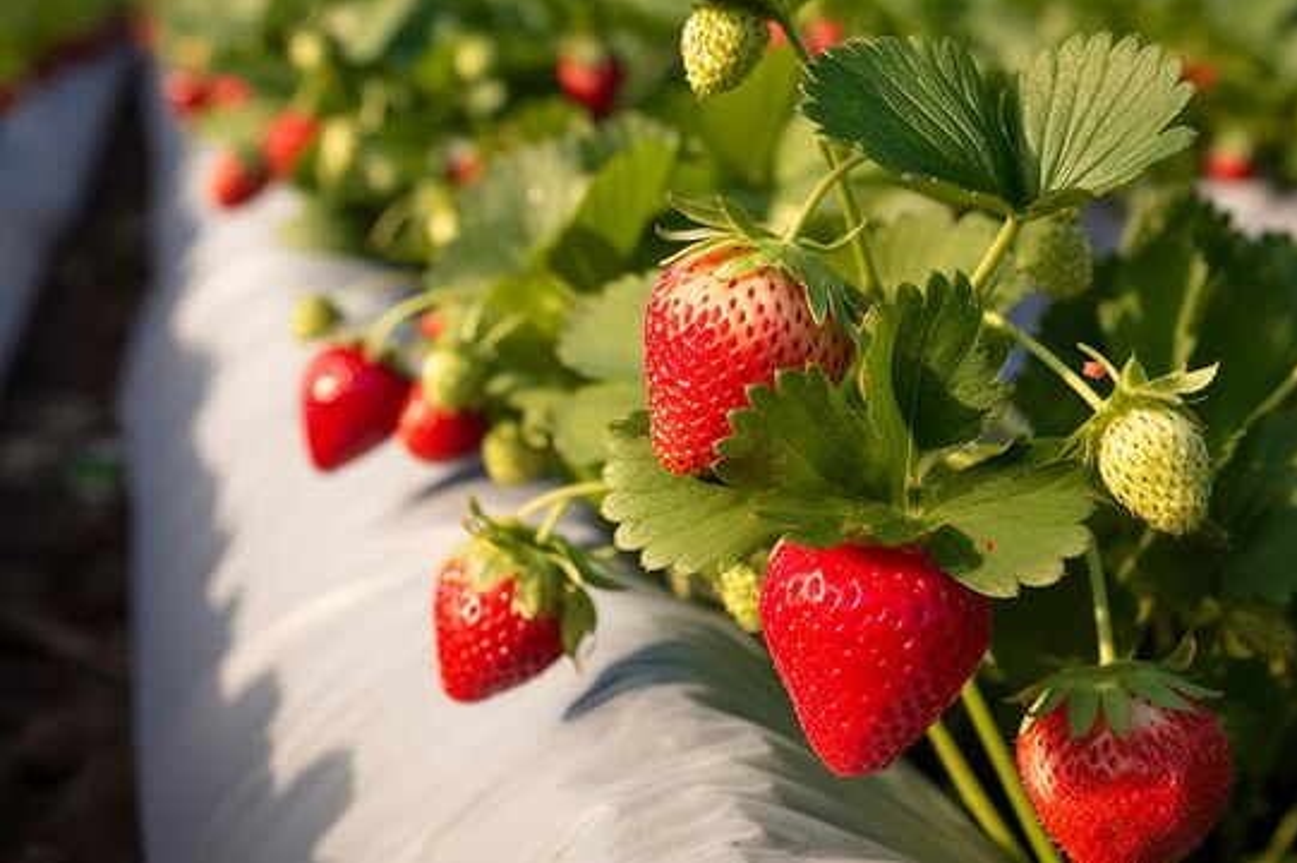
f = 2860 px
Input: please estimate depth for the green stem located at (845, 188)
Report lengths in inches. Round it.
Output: 21
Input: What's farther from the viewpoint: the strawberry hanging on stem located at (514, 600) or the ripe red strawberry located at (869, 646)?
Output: strawberry hanging on stem
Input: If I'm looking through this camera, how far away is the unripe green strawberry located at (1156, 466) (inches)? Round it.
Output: 18
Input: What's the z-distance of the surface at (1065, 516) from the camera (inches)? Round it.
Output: 19
